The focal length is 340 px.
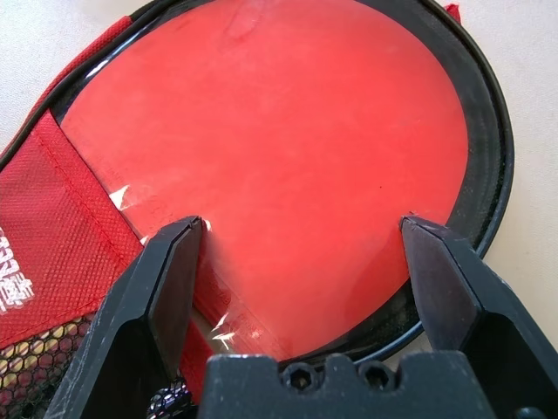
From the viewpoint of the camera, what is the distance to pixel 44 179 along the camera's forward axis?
0.405 ft

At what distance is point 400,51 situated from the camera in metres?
0.146

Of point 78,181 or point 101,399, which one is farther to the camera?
point 78,181

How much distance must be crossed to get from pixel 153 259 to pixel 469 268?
7.9cm

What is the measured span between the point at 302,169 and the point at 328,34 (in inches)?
2.52

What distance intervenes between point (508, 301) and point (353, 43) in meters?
0.118

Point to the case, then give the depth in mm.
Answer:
(51, 182), 123 mm

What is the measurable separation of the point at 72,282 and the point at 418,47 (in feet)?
0.532

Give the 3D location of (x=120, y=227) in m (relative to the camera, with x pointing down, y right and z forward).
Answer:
(0.006, -0.053, 0.120)

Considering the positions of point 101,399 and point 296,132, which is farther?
point 296,132

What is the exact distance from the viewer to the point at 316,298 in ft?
0.374

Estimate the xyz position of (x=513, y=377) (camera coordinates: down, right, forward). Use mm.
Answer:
(35, 49, 70)

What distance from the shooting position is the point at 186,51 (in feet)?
0.476

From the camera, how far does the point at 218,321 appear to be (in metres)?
0.113

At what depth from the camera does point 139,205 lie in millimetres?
125

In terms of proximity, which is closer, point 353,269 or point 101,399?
point 101,399

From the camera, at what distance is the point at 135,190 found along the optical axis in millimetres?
128

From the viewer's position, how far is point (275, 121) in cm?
13.6
